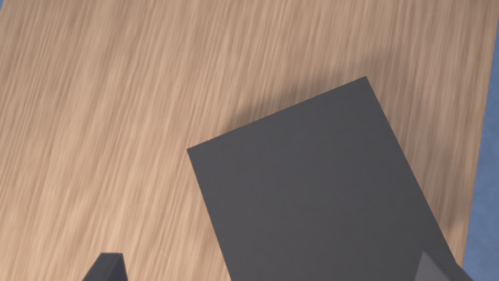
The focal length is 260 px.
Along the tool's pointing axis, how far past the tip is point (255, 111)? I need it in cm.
about 29.6 centimetres
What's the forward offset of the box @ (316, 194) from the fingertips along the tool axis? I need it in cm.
about 16.3 centimetres
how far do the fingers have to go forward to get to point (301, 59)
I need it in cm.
about 32.0 centimetres
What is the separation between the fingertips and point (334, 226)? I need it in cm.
about 19.5 centimetres
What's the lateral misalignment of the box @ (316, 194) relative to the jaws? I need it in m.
0.064 metres right
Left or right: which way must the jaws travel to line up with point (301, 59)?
right
